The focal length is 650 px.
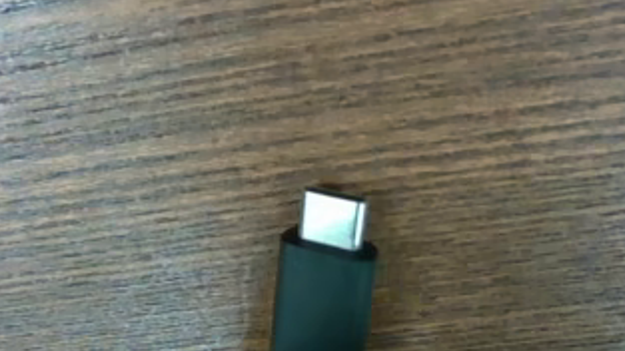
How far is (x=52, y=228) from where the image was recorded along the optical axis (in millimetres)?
87

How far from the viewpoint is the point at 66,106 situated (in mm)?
81

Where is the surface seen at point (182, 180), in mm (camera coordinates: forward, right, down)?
(83, -16, 1)

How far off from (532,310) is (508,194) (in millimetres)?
18

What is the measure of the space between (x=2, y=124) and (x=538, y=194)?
0.222 ft

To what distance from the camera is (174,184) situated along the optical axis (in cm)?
8.4

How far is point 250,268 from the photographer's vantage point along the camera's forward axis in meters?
0.087

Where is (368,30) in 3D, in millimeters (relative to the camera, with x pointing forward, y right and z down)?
(75, 7, -17)

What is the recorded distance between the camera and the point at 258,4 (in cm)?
7.5

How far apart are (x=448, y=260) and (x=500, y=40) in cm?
2.9

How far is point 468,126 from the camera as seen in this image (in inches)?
3.07

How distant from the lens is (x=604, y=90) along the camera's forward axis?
2.96 inches

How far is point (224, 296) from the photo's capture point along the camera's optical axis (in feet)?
0.292

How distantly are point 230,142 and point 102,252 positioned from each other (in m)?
0.024

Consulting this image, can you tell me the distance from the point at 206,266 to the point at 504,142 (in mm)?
42

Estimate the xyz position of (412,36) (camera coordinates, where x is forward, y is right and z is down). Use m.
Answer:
(0.075, 0.012, -0.016)

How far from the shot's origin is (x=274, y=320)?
8.5 centimetres
